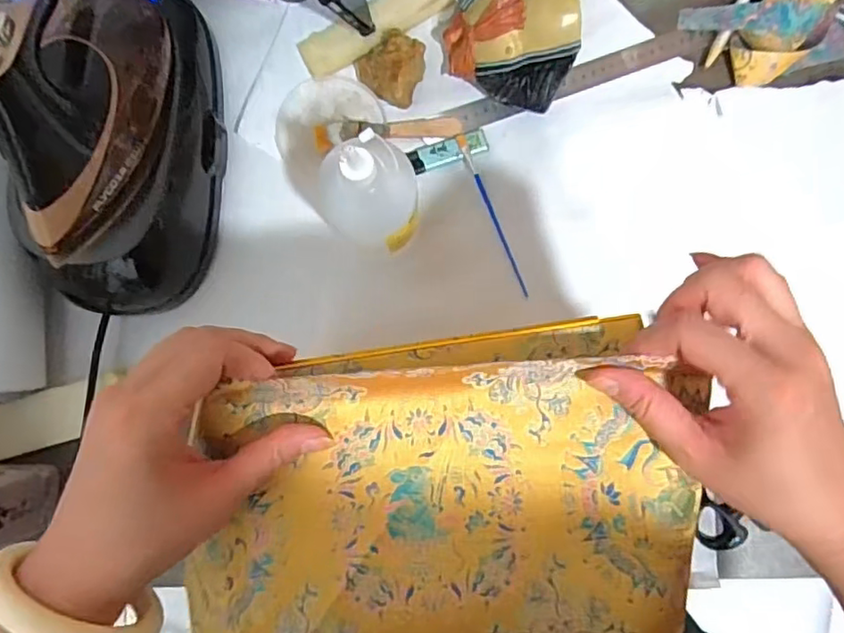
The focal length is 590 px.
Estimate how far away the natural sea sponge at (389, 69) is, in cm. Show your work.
Edge pixels: (408, 35), (377, 97)
Physical size across the line of sight ~ 6.4 cm
Size in the image = sqrt((408 - 377)**2 + (97 - 35)**2) = 69 px
Depth = focal length * physical size / size in the image = 590 * 6.4 / 69 = 54.7 cm
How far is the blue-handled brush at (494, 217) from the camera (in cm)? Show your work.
Edge pixels: (459, 135), (524, 296)
Physical size across the line of sight ~ 16.1 cm
Size in the image = sqrt((524 - 459)**2 + (296 - 135)**2) = 174 px
Depth = focal length * physical size / size in the image = 590 * 16.1 / 174 = 54.6 cm
